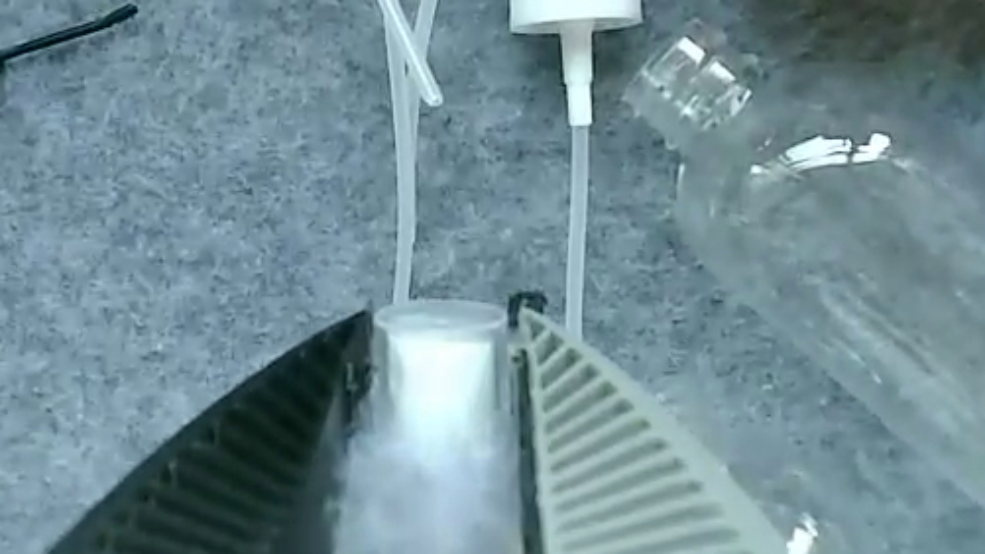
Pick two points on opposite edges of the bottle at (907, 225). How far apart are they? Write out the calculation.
Actual size ≈ 4.6 cm
Edges: (802, 348), (968, 156)
Size in the image = √((968 - 802)² + (348 - 156)²) = 254 px
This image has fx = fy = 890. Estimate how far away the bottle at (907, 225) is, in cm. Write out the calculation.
Distance = focal length · actual size / size in the image = 890 · 4.6 / 254 = 16.1 cm
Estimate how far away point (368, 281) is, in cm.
18.0
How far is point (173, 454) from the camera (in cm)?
10.2
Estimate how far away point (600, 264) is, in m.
0.177
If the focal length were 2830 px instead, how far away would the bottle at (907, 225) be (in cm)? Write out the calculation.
Distance = focal length · actual size / size in the image = 2830 · 4.6 / 254 = 51.3 cm
